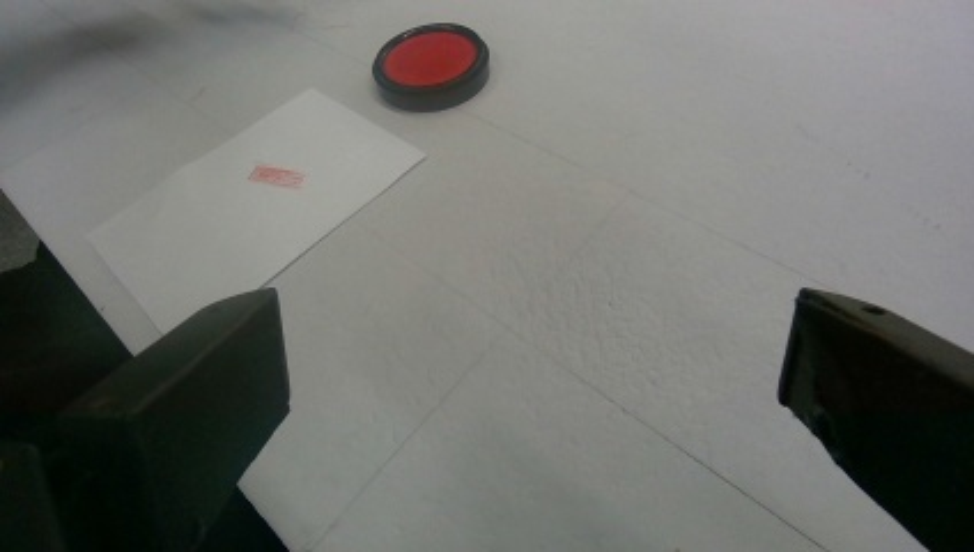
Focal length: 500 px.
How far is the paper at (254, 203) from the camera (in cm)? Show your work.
True size ≈ 14.5 cm
Edge pixels: (132, 291), (367, 122)
Size in pixels = √((367 - 132)² + (291 - 122)²) = 289 px
Distance from the camera = focal length × true size / size in pixels = 500 × 14.5 / 289 = 25.1 cm
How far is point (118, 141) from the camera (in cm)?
29.6
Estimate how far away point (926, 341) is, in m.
0.069
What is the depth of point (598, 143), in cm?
25.6
